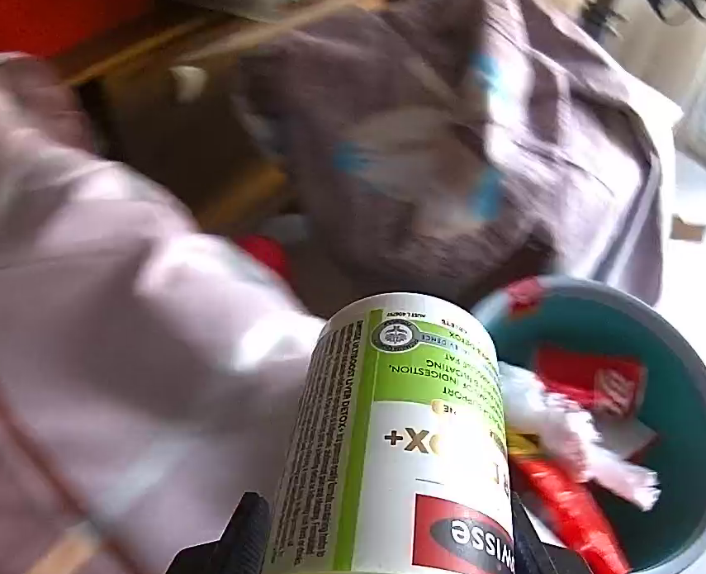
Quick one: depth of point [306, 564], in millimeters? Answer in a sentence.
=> The range from the camera to point [306, 564] is 70 millimeters.
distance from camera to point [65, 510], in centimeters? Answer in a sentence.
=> In camera coordinates, point [65, 510] has a depth of 18.2 centimeters.
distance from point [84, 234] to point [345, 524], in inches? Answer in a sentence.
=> The direct distance between point [84, 234] and point [345, 524] works out to 8.8 inches.
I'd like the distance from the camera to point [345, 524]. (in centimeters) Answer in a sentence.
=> The estimated depth of point [345, 524] from the camera is 7.4 centimeters.
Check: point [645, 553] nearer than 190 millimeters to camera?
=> Nope
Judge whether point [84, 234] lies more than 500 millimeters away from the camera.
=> Nope
